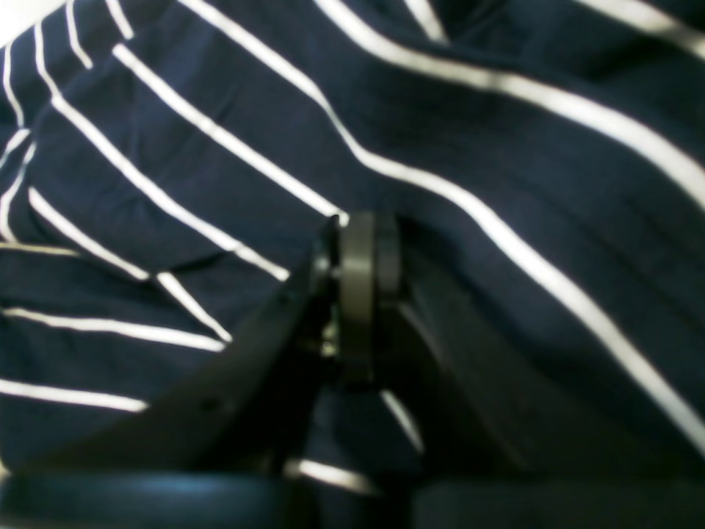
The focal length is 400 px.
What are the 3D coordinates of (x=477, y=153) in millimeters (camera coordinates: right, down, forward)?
(31, -28, 99)

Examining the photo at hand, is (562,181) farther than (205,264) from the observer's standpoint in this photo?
No

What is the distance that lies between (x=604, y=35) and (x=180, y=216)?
0.13 m

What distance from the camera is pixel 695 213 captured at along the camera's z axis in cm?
8.6

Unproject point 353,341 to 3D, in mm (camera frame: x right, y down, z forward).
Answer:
(0, 18, 95)

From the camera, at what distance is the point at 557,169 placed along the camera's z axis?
0.09m

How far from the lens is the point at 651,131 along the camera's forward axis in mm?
87

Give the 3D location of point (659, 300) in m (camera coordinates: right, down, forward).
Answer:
(0.069, 0.008, 0.088)

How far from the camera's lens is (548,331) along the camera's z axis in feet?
0.29

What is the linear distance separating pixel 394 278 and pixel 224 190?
0.224 ft

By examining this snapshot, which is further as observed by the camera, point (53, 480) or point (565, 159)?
point (565, 159)

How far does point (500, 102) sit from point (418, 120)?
21 millimetres

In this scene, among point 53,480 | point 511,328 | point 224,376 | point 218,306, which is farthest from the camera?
point 218,306

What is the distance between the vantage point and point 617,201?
0.09m

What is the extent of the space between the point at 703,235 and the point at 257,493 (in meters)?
0.10

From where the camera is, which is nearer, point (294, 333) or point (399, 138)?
point (294, 333)

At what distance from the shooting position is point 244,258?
0.13 metres

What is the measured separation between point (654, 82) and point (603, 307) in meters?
0.06

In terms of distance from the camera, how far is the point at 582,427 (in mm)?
53

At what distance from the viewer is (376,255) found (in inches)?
3.64

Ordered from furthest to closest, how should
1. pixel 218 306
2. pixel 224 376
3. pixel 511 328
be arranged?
pixel 218 306 > pixel 511 328 > pixel 224 376

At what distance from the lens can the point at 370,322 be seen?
0.304 ft
